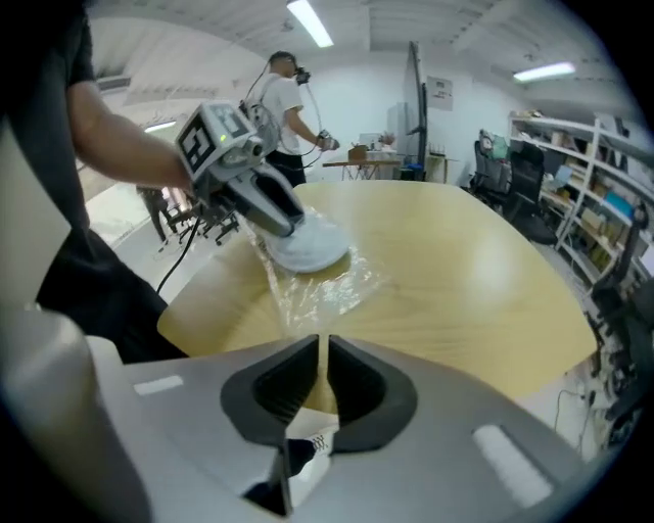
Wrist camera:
Between pixel [439, 180] and pixel [338, 195], the more distant from the lens is pixel [439, 180].
Between pixel [343, 248] and pixel [338, 222], the greater distance from the camera belongs to pixel [338, 222].
The Euclidean distance from pixel [439, 180] to pixel [432, 207] measures 314.6 centimetres.
The estimated distance from pixel [343, 248] to pixel [316, 401] is 16.1 centimetres.
Looking through the camera, pixel [432, 207] is about 30.7 centimetres away.
The depth of pixel [316, 401] is 8.8 centimetres.
The z-distance from the camera to pixel [278, 329] is 13.7 centimetres.
